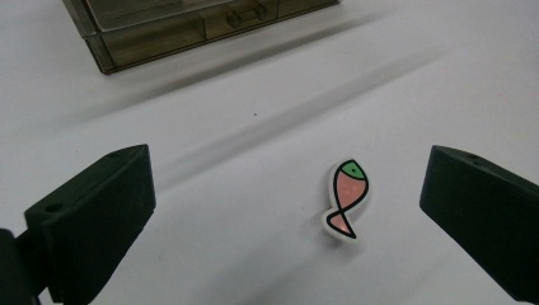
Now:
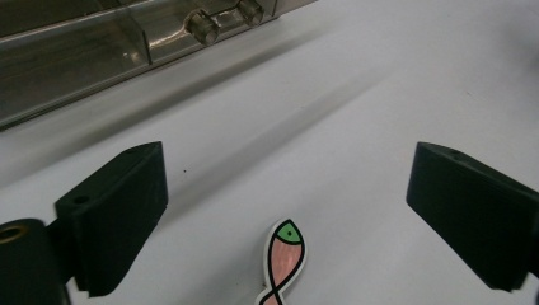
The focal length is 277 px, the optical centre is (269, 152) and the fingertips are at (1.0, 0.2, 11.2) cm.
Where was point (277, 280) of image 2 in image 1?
[343, 203]
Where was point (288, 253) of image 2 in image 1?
[353, 185]
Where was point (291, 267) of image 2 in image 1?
[356, 196]
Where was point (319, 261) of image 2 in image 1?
[383, 197]
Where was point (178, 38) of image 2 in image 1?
out of view
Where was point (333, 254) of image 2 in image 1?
[398, 194]
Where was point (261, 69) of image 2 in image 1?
[323, 41]
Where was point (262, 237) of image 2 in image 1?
[327, 170]
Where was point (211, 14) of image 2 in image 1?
out of view
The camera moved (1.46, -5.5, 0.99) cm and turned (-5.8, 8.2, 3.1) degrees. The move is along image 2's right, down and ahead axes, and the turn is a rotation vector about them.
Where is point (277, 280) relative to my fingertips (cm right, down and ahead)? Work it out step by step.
Same point in image 1: (343, 203)
Lens distortion: small
Corrected for the turn = (343, 203) rotated by (5.8, -8.2, -3.1) degrees = (303, 171)
Shift in y = 171 - 280 = -109 px
Pixels from centre = 171 - 152 = 19 px
Depth = (focal length × move down - pixels from centre × move ahead) / shift = (277 × (-5.5) - 19 × 0.99) / (-109) = (-1523.5 - 18.81) / (-109) = -1542.31 / (-109) = 14.1 cm
Right of the camera = (x - centre x) × depth / focal length = (277 - 269) × 14.1 / 277 = 0.4 cm
Down from the camera = (y - centre y) × depth / focal length = (280 - 152) × 14.1 / 277 = 6.5 cm
From the fingertips = (right, down, depth) - fingertips = (0.4, 6.5, 14.1) - (1.0, 0.2, 11.2) = (-0.6, 6.3, 2.9) cm
Would the fingertips close on that exact spot? no
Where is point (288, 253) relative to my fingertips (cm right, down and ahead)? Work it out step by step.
Same point in image 1: (353, 185)
Lens distortion: small
Corrected for the turn = (353, 185) rotated by (5.8, -8.2, -3.1) degrees = (312, 153)
Shift in y = 153 - 253 = -100 px
Pixels from centre = 153 - 152 = 1 px
Depth = (focal length × move down - pixels from centre × move ahead) / shift = (277 × (-5.5) - 1 × 0.99) / (-100) = (-1523.5 - 0.99) / (-100) = -1524.49 / (-100) = 15.2 cm
Right of the camera = (x - centre x) × depth / focal length = (288 - 269) × 15.2 / 277 = 1.0 cm
Down from the camera = (y - centre y) × depth / focal length = (253 - 152) × 15.2 / 277 = 5.5 cm
From the fingertips = (right, down, depth) - fingertips = (1.0, 5.5, 15.2) - (1.0, 0.2, 11.2) = (0.0, 5.3, 4.0) cm
Would the fingertips close on that exact spot? no
